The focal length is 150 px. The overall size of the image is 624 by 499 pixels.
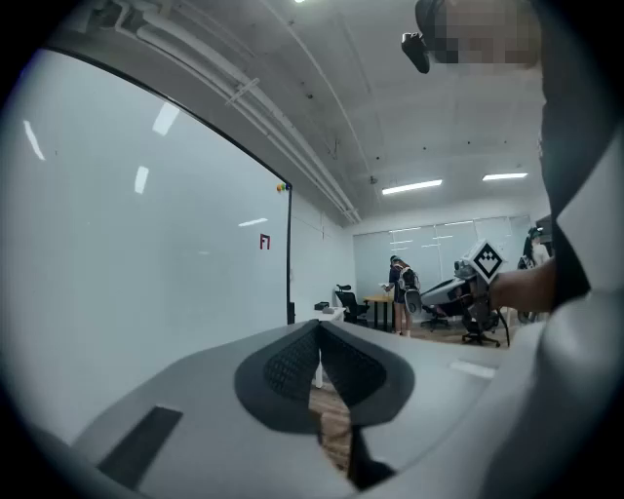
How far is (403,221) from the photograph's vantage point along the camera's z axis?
11.745ft

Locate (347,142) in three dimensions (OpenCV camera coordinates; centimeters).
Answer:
(67.2, -209.2, 249.3)

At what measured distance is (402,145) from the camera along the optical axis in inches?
95.01

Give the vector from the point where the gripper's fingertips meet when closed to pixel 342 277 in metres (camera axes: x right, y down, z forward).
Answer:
(0.748, 0.685, 3.605)

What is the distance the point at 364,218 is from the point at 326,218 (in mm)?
1430

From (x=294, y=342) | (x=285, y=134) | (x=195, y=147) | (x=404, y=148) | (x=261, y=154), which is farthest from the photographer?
(x=404, y=148)

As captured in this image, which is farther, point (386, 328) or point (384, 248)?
point (384, 248)

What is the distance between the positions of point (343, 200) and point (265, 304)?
2.890 meters

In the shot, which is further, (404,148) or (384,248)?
(384,248)

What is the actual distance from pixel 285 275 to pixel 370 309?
3397mm

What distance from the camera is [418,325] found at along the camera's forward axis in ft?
8.935

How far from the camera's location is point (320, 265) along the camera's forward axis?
278.6cm

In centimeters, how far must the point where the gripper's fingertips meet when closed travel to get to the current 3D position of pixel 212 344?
39.7

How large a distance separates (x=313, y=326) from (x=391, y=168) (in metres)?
4.104

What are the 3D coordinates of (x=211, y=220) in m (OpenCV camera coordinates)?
(-0.282, -0.078, 0.355)

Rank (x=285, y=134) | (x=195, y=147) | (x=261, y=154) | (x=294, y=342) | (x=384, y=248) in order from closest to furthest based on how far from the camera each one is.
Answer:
(x=294, y=342) → (x=195, y=147) → (x=285, y=134) → (x=261, y=154) → (x=384, y=248)

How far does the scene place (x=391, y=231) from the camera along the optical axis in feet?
12.050

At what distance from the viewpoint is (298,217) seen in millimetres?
2367

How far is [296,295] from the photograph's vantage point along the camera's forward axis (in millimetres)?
2051

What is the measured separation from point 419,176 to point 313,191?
113.50 inches

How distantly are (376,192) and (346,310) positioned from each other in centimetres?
299.0

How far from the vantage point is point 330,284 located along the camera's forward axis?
3064mm

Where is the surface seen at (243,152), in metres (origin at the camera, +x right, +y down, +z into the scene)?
(-0.258, -0.355, 0.455)

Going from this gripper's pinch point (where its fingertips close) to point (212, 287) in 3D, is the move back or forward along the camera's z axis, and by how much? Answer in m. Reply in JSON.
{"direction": "forward", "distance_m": 0.230}

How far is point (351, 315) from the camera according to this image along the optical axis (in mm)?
3107

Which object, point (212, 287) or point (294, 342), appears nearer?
point (294, 342)

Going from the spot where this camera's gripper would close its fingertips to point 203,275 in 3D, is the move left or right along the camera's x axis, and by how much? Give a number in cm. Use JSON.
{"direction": "left", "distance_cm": 29.0}
